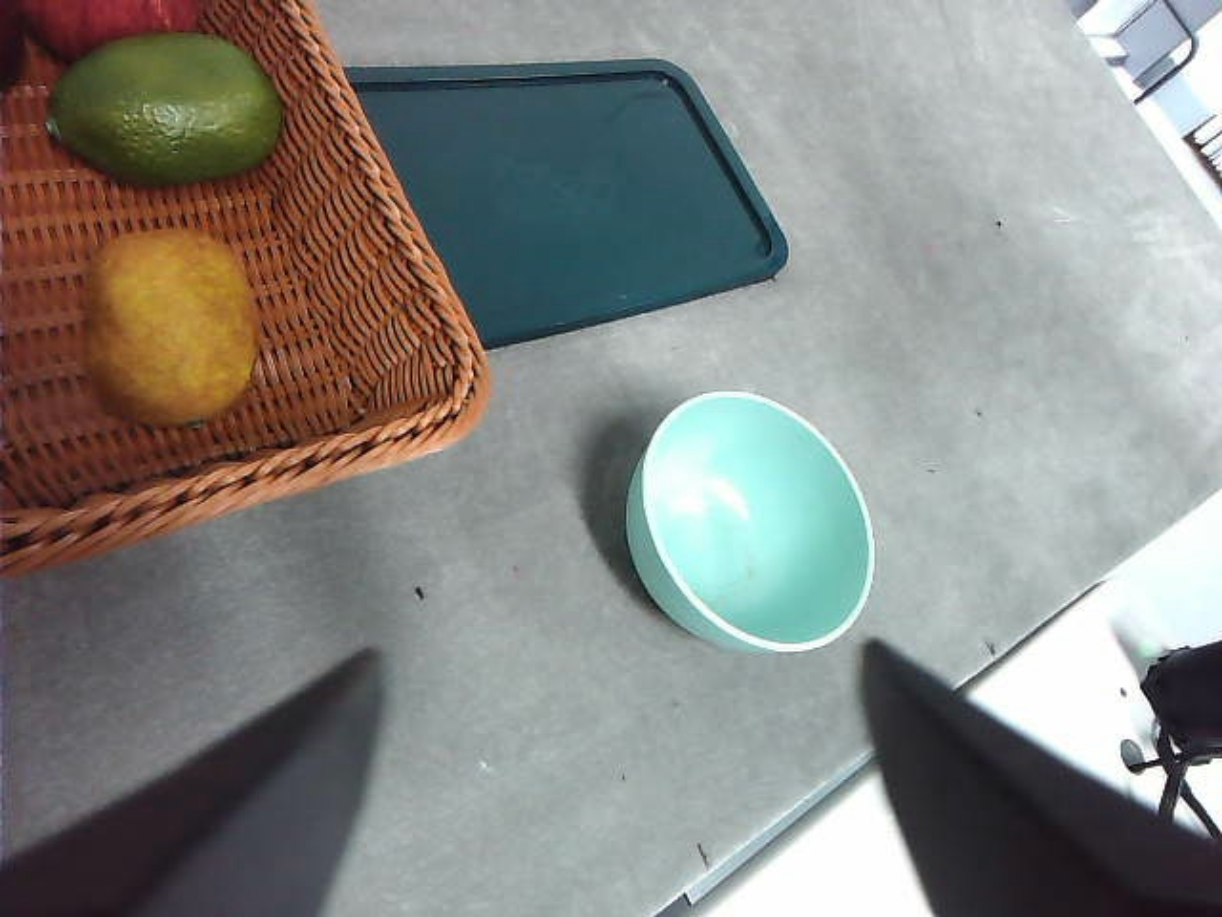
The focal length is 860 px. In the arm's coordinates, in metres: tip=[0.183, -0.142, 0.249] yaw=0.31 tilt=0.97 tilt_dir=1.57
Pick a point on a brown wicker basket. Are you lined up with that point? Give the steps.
Brown wicker basket: pixel (371, 373)
Going straight down, the gripper lands at: (360, 863)
Error right in the image ≈ -0.028 m
Error up in the image ≈ 0.180 m
Image right, in the arm's axes = (cos(yaw), sin(yaw)) = (cos(0.31), sin(0.31)) = (0.952, 0.305)
Image up, in the arm's axes = (-sin(yaw), cos(yaw)) = (-0.305, 0.952)
Move = error right * image right + error up * image up = -0.028 * (0.952, 0.305) + 0.180 * (-0.305, 0.952) = (-0.082, 0.163) m
New position = tip + move = (0.183, -0.142) + (-0.082, 0.163) = (0.101, 0.021) m
Length of the move = sqrt((-0.082)^2 + 0.163^2) = 0.182 m
Lined up (within 0.02 m)? 0.182 >= 0.02, so no
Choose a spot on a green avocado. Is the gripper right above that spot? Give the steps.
Green avocado: pixel (172, 106)
Going straight down, the gripper lands at: (360, 863)
Error right in the image ≈ -0.118 m
Error up in the image ≈ 0.245 m
Image right, in the arm's axes = (cos(yaw), sin(yaw)) = (cos(0.31), sin(0.31)) = (0.952, 0.305)
Image up, in the arm's axes = (-sin(yaw), cos(yaw)) = (-0.305, 0.952)
Move = error right * image right + error up * image up = -0.118 * (0.952, 0.305) + 0.245 * (-0.305, 0.952) = (-0.187, 0.197) m
New position = tip + move = (0.183, -0.142) + (-0.187, 0.197) = (-0.004, 0.055) m
Length of the move = sqrt((-0.187)^2 + 0.197^2) = 0.272 m
Lined up (within 0.02 m)? 0.272 >= 0.02, so no
